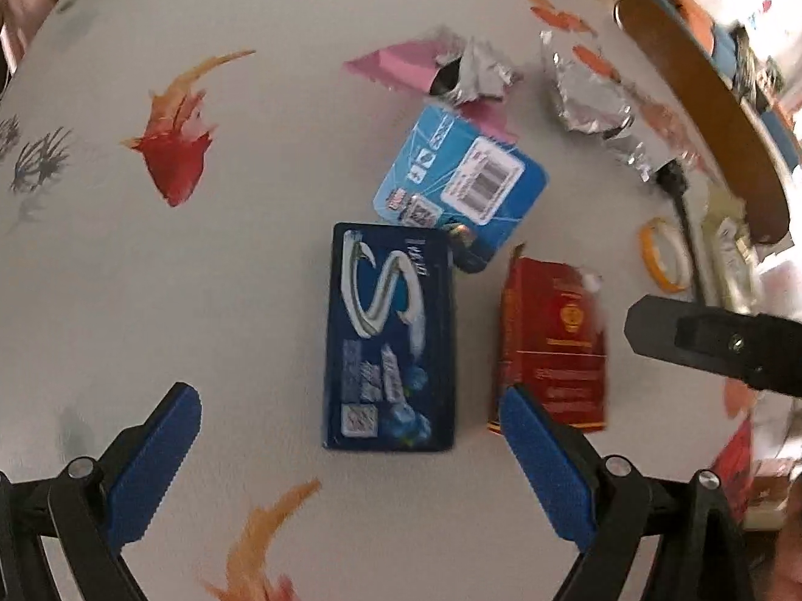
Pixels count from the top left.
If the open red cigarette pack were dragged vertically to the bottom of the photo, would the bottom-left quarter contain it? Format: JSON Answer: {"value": "no"}
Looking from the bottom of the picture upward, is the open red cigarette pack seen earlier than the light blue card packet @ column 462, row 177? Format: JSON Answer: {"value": "yes"}
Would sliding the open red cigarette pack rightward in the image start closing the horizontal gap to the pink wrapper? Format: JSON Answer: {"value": "no"}
